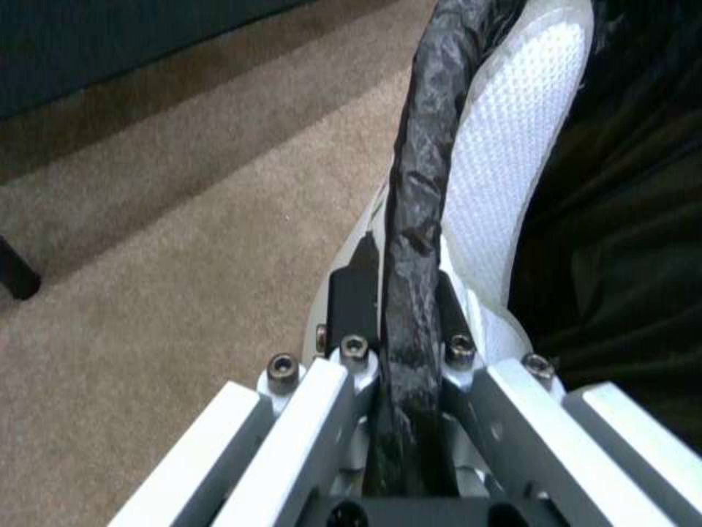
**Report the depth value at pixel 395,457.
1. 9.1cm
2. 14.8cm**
1.

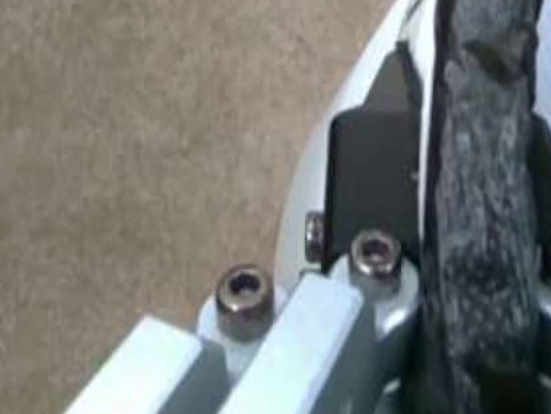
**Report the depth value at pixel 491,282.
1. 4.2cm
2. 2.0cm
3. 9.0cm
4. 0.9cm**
3.

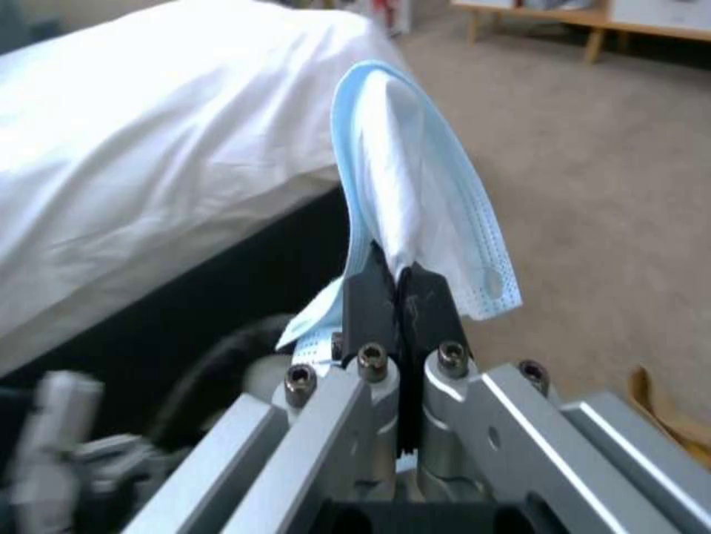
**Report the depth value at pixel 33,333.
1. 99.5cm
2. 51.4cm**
2.

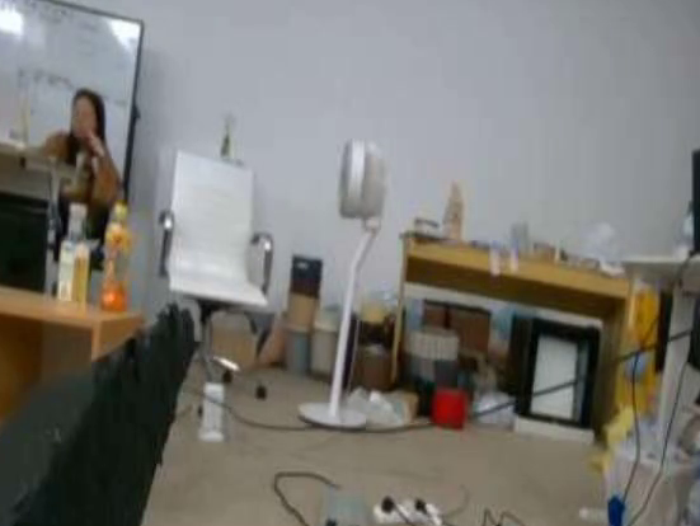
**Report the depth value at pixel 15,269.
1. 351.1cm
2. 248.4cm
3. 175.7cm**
3.

